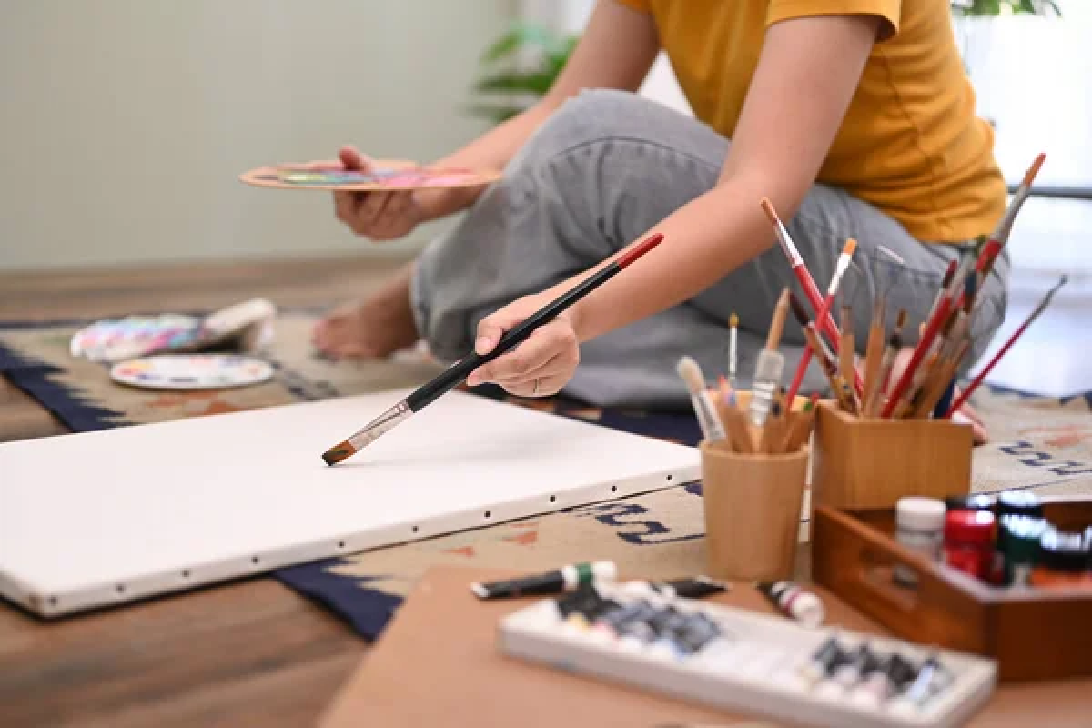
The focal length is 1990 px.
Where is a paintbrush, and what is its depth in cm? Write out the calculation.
Position in the image: (479, 361)
Opposite edges: (326, 463), (661, 237)
Apparent size = √((661 - 326)² + (463 - 237)²) = 404 px
Real size ≈ 29.3 cm
Depth = focal length × real size / apparent size = 1990 × 29.3 / 404 = 144.3 cm
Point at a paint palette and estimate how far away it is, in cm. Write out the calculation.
Position in the image: (370, 179)
Opposite edges: (241, 177), (499, 177)
Apparent size = 499 - 241 = 258 px
Real size ≈ 22.3 cm
Depth = focal length × real size / apparent size = 1990 × 22.3 / 258 = 172.0 cm
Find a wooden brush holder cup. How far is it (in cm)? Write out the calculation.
Position in the image: (887, 459)
Opposite edges: (812, 461), (969, 459)
Apparent size = √((969 - 812)² + (461 - 459)²) = 157 px
Real size ≈ 10.1 cm
Depth = focal length × real size / apparent size = 1990 × 10.1 / 157 = 128.0 cm
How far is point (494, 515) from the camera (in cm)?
141.2
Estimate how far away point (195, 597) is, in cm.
128.7
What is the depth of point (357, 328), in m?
2.032
